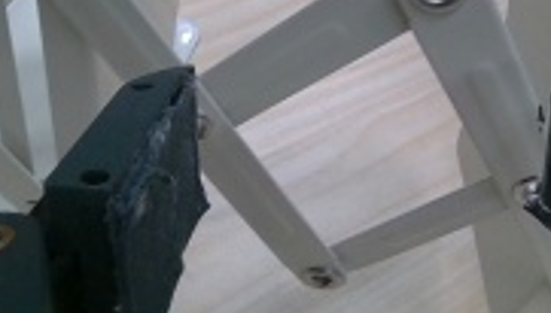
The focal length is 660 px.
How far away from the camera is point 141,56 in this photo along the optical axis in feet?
0.429

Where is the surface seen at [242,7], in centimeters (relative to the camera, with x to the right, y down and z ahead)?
(-1.6, -7.3, 31.7)

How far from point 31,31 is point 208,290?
5.56 inches

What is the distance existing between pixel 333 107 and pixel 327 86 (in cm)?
1.3

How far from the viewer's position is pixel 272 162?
26.2 cm

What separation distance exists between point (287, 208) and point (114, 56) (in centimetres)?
5.3

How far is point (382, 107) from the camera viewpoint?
289 mm

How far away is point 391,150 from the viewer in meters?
0.275

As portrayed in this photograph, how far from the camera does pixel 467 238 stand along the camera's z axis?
0.828 feet

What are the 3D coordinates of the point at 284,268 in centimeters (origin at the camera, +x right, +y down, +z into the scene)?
(0.4, 3.9, 23.5)

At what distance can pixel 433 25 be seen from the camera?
0.391 feet

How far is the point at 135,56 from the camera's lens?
0.430 ft

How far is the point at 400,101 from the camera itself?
0.293 meters

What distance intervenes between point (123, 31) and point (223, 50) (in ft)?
0.562

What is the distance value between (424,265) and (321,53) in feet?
0.450

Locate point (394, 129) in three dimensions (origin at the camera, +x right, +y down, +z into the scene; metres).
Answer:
(0.051, -0.012, 0.283)

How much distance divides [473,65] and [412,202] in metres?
0.140

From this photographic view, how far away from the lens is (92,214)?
6.6 cm
